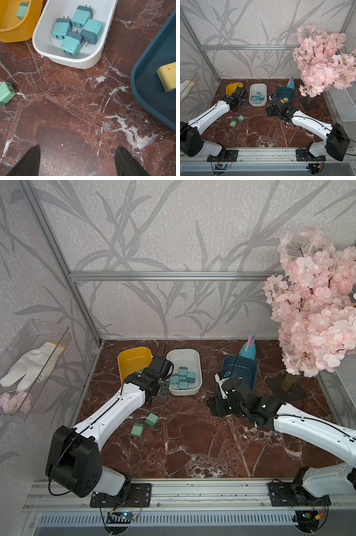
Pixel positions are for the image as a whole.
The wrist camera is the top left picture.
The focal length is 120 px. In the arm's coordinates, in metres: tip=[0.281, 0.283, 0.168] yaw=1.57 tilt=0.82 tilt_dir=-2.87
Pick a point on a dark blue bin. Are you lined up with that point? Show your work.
Dark blue bin: at (148, 105)
Where the gripper would land if lowered straight down: (99, 136)
Error right in the picture: about 0.080 m
Error up in the picture: about 0.046 m
Picture right, in the arm's axes = (cos(yaw), sin(yaw)) = (cos(1.57), sin(1.57)) = (0.001, 1.000)
Picture up, in the arm's axes = (-sin(yaw), cos(yaw)) = (-1.000, 0.001)
Move = error right * picture right + error up * picture up = 0.080 * (0.001, 1.000) + 0.046 * (-1.000, 0.001) = (-0.046, 0.080) m
Goal = tip + move = (0.281, 0.283) + (-0.046, 0.080) = (0.235, 0.363) m
Length of the move = sqrt((-0.046)^2 + 0.080^2) = 0.092 m
Lined up (within 0.02 m)? 0.092 >= 0.02, so no
